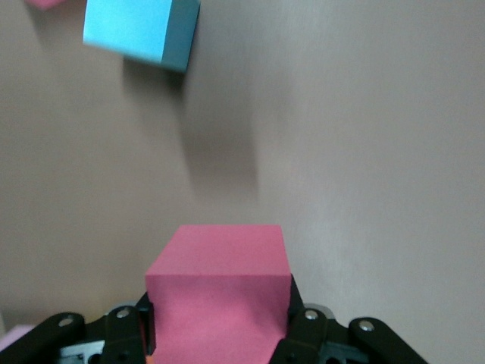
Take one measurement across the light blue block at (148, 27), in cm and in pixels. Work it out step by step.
Actual size ~ 8.3 cm
Edge pixels: (85, 15), (193, 37)
Size in pixels = sqrt((193 - 85)**2 + (37 - 15)**2) = 110 px
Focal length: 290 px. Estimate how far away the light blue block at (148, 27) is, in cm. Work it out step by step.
Distance from the camera = focal length * actual size / size in pixels = 290 * 8.3 / 110 = 21.9 cm
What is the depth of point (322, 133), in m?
0.27
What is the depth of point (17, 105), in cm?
29.1
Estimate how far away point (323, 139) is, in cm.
26.8
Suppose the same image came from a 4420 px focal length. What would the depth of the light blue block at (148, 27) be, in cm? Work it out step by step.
Distance from the camera = focal length * actual size / size in pixels = 4420 * 8.3 / 110 = 333.5 cm
